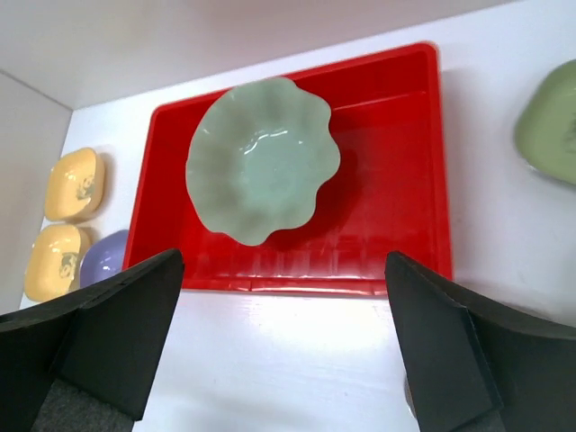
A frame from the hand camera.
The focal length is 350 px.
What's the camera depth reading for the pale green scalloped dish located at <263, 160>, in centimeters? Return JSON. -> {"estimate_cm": 51.1}
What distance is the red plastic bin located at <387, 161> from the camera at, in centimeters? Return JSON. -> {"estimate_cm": 46.1}
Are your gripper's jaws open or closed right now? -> They are open, with a wide gap between them.
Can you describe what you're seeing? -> I'm looking down past two dark gripper fingers at a white table, where a red tray holds a pale green dish with a scalloped rim, with small yellow dishes and a purple one on the left and another green dish at the right edge.
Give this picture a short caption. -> A wavy-edged green dish rests in a red tray, with more dishes on the white table around it.
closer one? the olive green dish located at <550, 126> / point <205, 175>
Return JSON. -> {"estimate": "olive green dish located at <550, 126>"}
